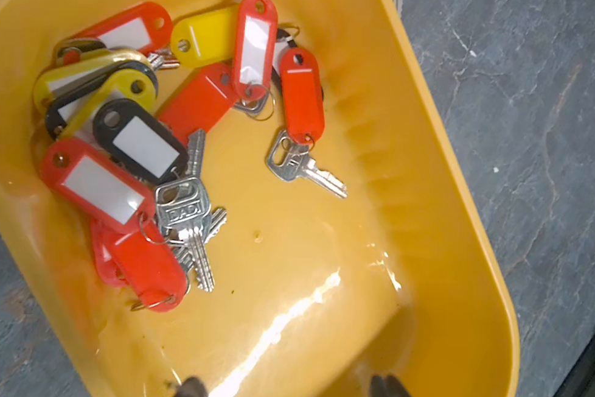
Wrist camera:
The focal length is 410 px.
Between the black-tagged key at pixel (136,139) and the silver key at pixel (299,165), the nearer to the camera turns out to be the black-tagged key.
A string stretched from the black-tagged key at pixel (136,139) to the red tag at pixel (299,63) would measure 94 mm.
The black-tagged key at pixel (136,139) measures 23 mm across.
